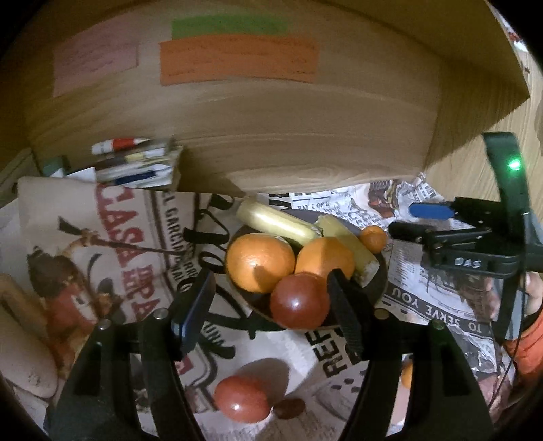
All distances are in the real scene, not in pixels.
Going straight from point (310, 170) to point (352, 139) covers 3.6 in.
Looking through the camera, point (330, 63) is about 8.8 in away.
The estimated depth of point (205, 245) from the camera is 10.1 in.
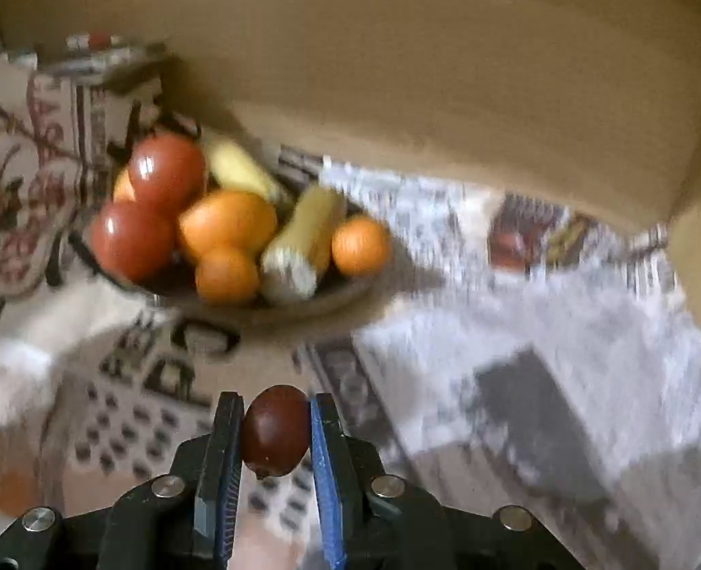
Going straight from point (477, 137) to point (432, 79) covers 2.4 in.
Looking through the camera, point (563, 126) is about 12.1 in away.
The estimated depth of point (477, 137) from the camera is 13.3 in.
